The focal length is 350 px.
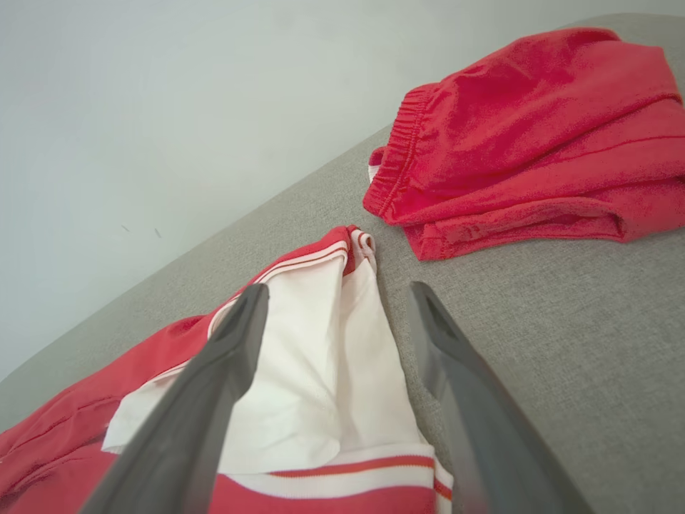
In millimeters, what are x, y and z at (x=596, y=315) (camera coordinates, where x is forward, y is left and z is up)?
(132, -98, -22)

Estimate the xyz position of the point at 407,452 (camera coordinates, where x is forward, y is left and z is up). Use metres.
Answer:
(0.127, -0.024, -0.074)

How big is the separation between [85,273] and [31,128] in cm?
24.7

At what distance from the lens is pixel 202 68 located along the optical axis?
0.45 metres

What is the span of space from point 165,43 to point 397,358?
47.0 cm

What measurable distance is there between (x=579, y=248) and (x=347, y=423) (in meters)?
0.13

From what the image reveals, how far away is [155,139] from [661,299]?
55.7 cm

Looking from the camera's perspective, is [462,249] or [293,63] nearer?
[462,249]

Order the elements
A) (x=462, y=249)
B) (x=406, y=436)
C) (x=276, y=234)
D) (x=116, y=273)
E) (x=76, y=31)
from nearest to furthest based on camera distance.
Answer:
(x=406, y=436) → (x=462, y=249) → (x=276, y=234) → (x=76, y=31) → (x=116, y=273)

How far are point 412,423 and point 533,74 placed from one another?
17.7cm

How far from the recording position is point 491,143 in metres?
0.18

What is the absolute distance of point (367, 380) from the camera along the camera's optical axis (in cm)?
16.0

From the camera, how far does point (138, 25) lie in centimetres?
42.4

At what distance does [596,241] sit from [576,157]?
0.04m

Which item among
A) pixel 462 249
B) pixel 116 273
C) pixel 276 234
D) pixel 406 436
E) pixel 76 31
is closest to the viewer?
pixel 406 436

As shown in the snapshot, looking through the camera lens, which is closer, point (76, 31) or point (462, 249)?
point (462, 249)

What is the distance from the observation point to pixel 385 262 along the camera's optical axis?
8.75 inches

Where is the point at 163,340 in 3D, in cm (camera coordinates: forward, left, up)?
(24.3, 12.5, -5.8)

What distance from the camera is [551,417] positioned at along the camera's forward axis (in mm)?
114

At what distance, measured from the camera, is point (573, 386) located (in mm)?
117

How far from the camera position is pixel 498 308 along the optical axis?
15.8 centimetres

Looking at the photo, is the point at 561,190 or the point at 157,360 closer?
the point at 561,190

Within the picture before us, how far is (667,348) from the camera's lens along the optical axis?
110 millimetres
